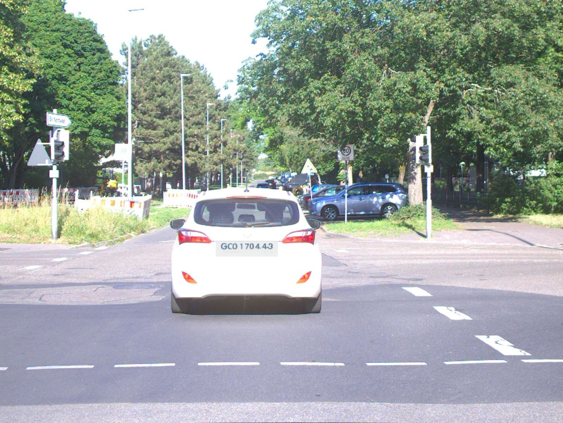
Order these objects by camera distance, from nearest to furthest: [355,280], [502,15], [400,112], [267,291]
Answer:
1. [267,291]
2. [355,280]
3. [400,112]
4. [502,15]

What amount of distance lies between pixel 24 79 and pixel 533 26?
34893mm

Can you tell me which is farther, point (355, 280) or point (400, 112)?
point (400, 112)

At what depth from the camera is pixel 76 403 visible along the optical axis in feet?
28.3

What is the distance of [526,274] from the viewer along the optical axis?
20982 millimetres

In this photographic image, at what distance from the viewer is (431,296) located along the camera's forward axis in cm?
1672

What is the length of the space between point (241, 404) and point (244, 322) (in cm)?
516

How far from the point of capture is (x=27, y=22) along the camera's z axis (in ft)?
233

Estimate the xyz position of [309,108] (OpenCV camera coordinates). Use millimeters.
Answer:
(984, -3563, 42210)

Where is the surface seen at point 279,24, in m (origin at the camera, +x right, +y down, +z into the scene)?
(-0.06, -6.19, 40.12)

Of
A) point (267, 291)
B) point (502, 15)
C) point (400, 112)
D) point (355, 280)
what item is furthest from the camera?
point (502, 15)

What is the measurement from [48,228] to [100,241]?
188 centimetres

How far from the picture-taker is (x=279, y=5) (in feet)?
137

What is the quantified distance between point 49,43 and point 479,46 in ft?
153

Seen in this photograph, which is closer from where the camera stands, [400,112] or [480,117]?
[400,112]

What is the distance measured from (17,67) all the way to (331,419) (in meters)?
61.5

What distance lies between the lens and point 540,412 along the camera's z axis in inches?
325

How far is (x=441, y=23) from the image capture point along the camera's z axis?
3843cm

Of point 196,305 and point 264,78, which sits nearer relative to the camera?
point 196,305

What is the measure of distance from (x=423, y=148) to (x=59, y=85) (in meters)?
41.6

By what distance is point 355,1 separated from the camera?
40350 millimetres

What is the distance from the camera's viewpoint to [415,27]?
125ft

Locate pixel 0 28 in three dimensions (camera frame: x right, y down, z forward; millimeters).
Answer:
(-15521, -10017, 66760)
